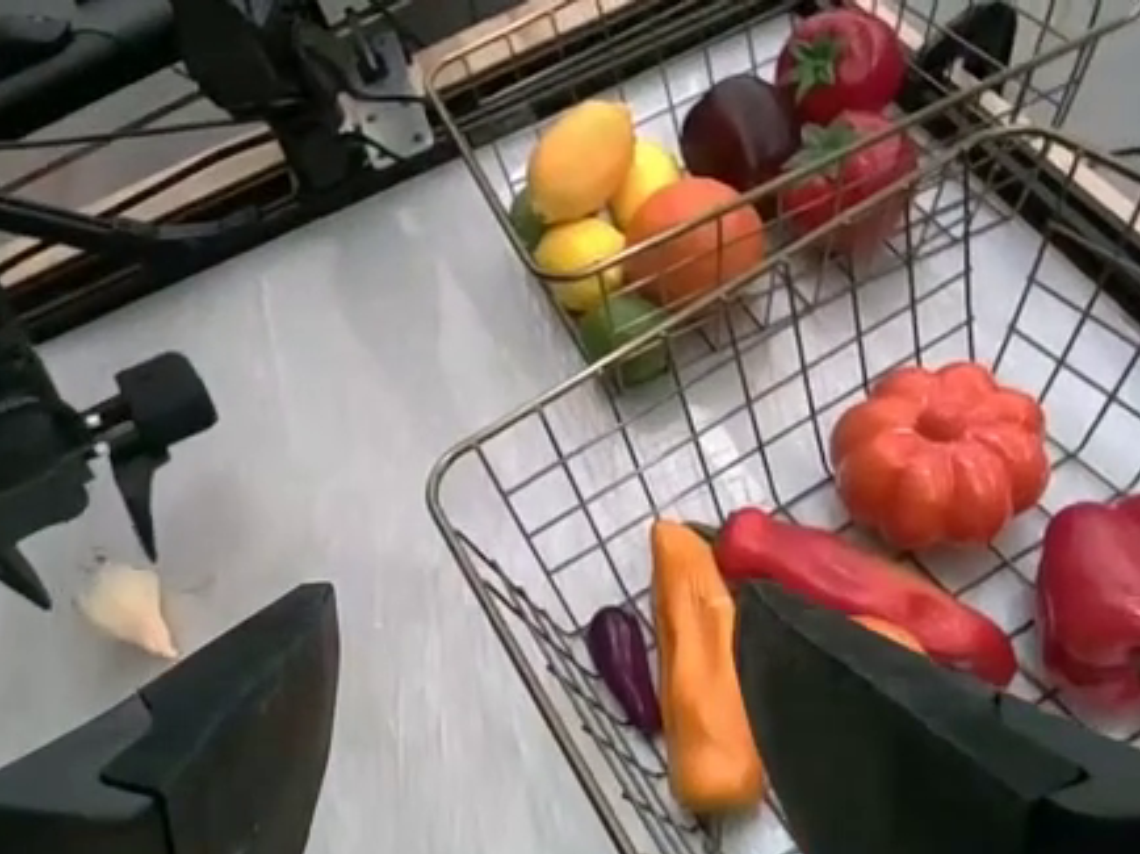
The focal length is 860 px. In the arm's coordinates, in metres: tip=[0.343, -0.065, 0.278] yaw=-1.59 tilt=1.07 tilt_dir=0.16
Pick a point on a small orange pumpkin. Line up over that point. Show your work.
Small orange pumpkin: pixel (941, 450)
Going straight down, the gripper lands: below the image
Gap right in the image ≈ 0.124 m
Gap up in the image ≈ 0.166 m
Image right, in the arm's axes = (cos(yaw), sin(yaw)) = (cos(-1.59), sin(-1.59)) = (-0.019, -1.000)
Image up, in the arm's axes = (-sin(yaw), cos(yaw)) = (1.000, -0.019)
Move = gap right × image right + gap up × image up = 0.124 × (-0.019, -1.000) + 0.166 × (1.000, -0.019) = (0.164, -0.127) m
New position = tip + move = (0.343, -0.065) + (0.164, -0.127) = (0.507, -0.192) m
Distance to move = √(0.164² + (-0.127)²) = 0.207 m
Lined up to begin with (within 0.02 m)? 0.207 ≥ 0.02, so no
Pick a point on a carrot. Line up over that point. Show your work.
Carrot: pixel (705, 674)
Going straight down, the gripper lands: below the image
Gap right in the image ≈ 0.017 m
Gap up in the image ≈ 0.097 m
Image right, in the arm's axes = (cos(yaw), sin(yaw)) = (cos(-1.59), sin(-1.59)) = (-0.019, -1.000)
Image up, in the arm's axes = (-sin(yaw), cos(yaw)) = (1.000, -0.019)
Move = gap right × image right + gap up × image up = 0.017 × (-0.019, -1.000) + 0.097 × (1.000, -0.019) = (0.097, -0.019) m
New position = tip + move = (0.343, -0.065) + (0.097, -0.019) = (0.440, -0.084) m
Distance to move = √(0.097² + (-0.019)²) = 0.099 m
Lined up to begin with (within 0.02 m)? 0.099 ≥ 0.02, so no
